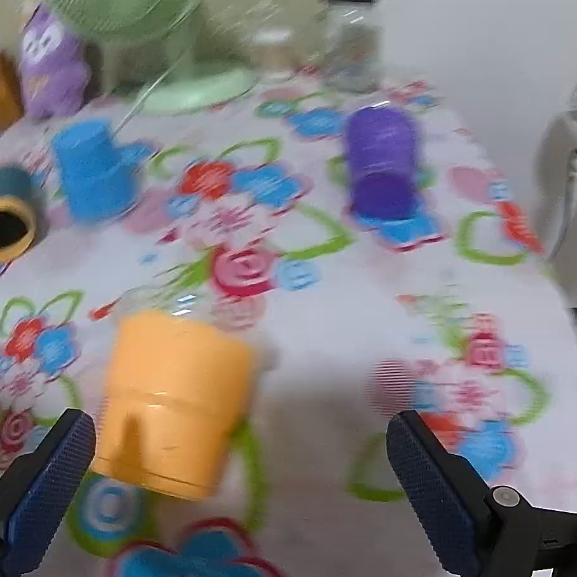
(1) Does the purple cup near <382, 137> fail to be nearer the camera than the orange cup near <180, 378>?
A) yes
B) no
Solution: A) yes
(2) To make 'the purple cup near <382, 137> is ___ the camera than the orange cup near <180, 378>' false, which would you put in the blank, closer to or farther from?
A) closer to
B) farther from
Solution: A) closer to
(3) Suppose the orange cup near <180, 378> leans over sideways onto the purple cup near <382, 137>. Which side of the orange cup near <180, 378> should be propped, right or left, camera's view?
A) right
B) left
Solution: A) right
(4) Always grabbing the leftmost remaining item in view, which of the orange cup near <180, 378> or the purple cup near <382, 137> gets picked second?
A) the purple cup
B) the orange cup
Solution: A) the purple cup
